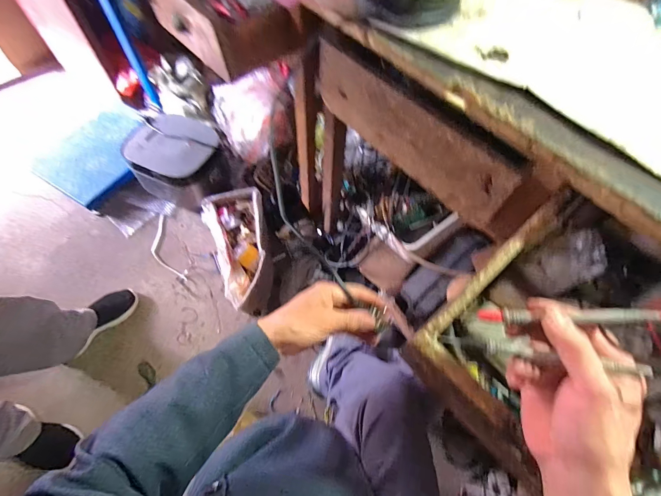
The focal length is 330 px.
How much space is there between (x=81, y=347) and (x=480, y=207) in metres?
1.129

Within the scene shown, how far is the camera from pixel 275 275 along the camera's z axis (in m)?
1.109

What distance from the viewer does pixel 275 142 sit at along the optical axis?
1.223 meters

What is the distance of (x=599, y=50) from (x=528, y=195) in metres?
0.198

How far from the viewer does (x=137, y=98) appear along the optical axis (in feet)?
4.752

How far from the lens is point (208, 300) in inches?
43.15

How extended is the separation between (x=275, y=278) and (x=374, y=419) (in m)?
0.712

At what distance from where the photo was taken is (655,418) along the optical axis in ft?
1.302

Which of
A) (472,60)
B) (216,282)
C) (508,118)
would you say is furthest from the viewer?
(216,282)

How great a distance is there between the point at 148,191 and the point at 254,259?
22.81 inches

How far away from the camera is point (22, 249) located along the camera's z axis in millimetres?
1192

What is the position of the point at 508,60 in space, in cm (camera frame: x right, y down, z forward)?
(22.3, -23.6, 40.8)

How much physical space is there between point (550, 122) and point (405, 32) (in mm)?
218

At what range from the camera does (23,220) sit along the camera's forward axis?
1206 mm

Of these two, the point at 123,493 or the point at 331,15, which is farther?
the point at 331,15

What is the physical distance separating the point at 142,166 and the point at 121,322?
1.796 ft

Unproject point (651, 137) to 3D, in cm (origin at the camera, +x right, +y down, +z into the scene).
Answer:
(34.8, -12.0, 35.3)

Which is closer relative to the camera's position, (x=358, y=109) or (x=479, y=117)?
(x=479, y=117)

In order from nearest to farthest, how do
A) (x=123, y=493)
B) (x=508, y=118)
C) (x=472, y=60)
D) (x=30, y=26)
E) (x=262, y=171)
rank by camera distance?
(x=123, y=493) → (x=508, y=118) → (x=472, y=60) → (x=262, y=171) → (x=30, y=26)

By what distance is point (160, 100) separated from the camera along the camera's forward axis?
1.357m

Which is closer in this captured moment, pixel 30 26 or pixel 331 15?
pixel 331 15

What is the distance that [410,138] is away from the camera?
530mm

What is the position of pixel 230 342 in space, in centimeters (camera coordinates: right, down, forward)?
(-11.1, 10.6, 36.3)
